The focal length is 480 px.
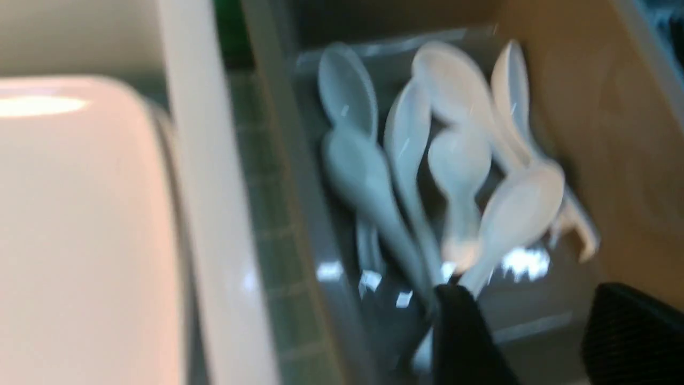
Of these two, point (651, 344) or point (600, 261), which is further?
point (600, 261)

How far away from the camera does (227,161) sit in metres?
0.166

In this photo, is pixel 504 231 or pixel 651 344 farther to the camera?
pixel 504 231

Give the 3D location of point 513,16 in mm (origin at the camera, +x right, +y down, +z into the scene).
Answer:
(117, -126, 334)

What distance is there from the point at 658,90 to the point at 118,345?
0.949 feet

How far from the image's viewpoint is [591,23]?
0.916ft

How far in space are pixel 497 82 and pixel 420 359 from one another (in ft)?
0.571

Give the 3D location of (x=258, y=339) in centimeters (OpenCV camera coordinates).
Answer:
(-2.6, 4.3, 14.8)

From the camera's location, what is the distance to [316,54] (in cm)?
32.4

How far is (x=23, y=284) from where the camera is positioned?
0.218 metres

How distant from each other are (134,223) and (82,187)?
0.107ft

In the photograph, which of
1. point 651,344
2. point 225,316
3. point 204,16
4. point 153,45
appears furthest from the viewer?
point 153,45

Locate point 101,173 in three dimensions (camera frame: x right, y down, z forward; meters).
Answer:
(-0.117, -0.012, 0.234)

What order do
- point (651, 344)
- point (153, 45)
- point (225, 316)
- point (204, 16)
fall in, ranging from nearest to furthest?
1. point (651, 344)
2. point (225, 316)
3. point (204, 16)
4. point (153, 45)

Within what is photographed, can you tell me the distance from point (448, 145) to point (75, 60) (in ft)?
0.697

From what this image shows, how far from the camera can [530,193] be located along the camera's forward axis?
11.02 inches

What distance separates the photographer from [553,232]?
301 mm

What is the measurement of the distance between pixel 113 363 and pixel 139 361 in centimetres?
1.2

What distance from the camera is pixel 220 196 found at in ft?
0.524

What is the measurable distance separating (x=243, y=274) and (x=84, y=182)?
0.418 ft

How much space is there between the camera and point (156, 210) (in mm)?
227

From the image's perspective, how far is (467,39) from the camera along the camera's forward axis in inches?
13.54

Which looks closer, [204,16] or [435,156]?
[204,16]
